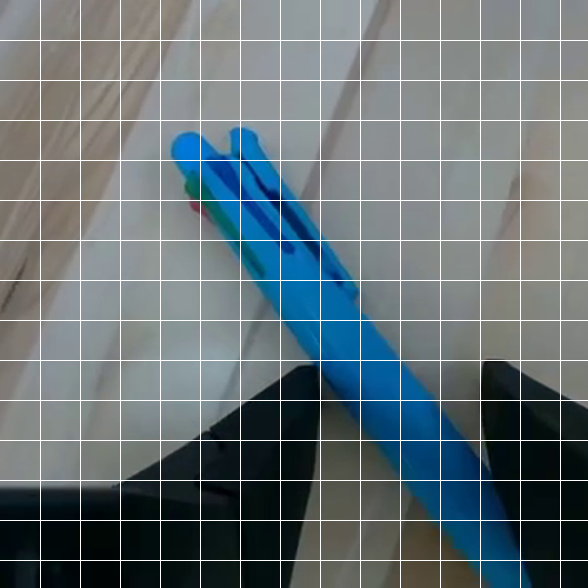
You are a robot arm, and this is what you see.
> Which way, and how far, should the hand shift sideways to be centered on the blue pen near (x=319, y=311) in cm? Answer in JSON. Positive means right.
{"right_cm": -1.6}
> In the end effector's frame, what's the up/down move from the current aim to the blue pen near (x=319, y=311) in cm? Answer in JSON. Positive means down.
{"down_cm": -2.3}
